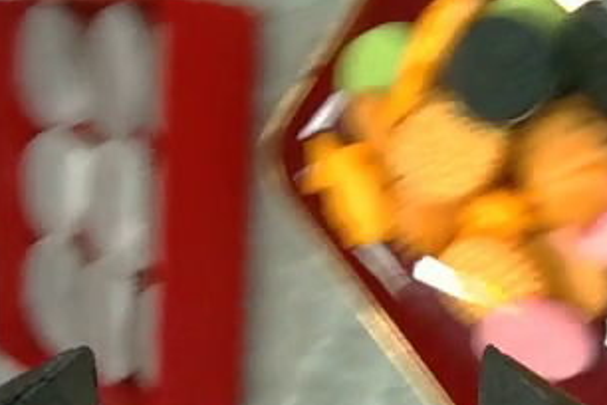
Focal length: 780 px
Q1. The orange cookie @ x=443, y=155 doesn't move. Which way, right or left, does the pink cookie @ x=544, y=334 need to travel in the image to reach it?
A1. left

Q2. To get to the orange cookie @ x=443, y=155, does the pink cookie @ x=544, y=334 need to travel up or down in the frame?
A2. up

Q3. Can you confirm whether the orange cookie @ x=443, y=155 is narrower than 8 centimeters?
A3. Yes.

